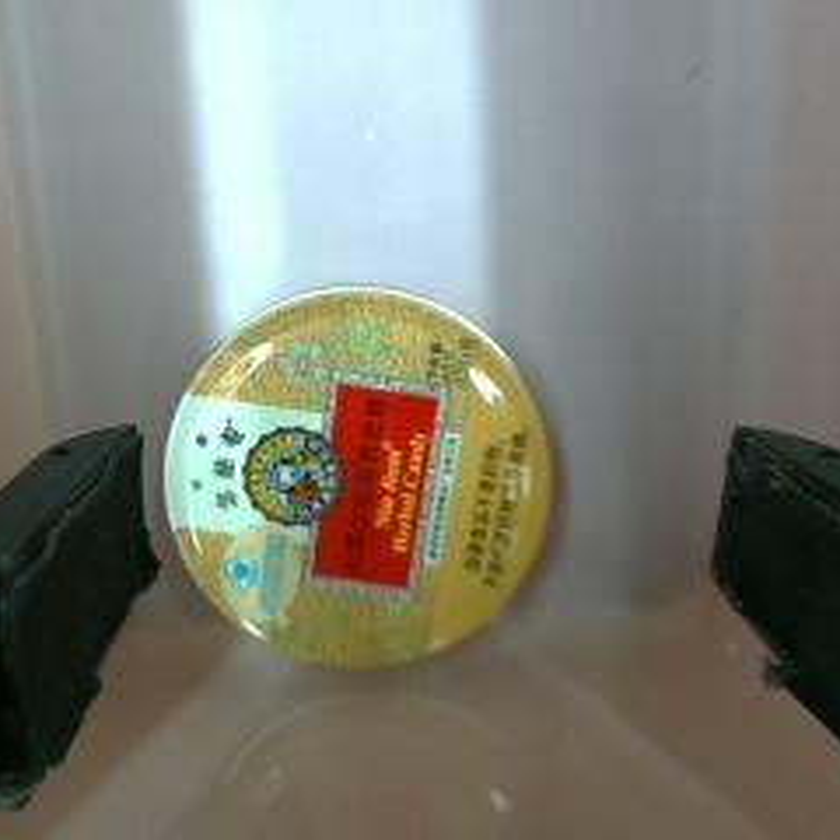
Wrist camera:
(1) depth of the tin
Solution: 13.4 cm
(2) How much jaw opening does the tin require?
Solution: 6.8 cm
